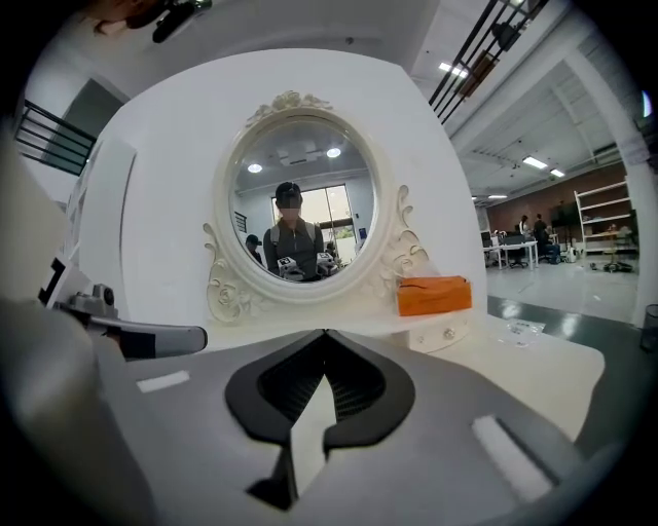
Q1. Quick one: the spot at pixel (466, 231) or the spot at pixel (192, 344), which is farther out from the camera?
A1. spot at pixel (466, 231)

Q2. Please compute the straight-line distance between the spot at pixel (430, 278) and the spot at pixel (349, 287). Use cm. A rough figure will do. Just the number.
A2. 19

Q3. Camera distance of the spot at pixel (299, 219)? Use cm. A rough figure will do. Just the number.
A3. 45

Q4. Are the camera and the spot at pixel (430, 278) separated by more than 60 centimeters? Yes or no?
A4. No.

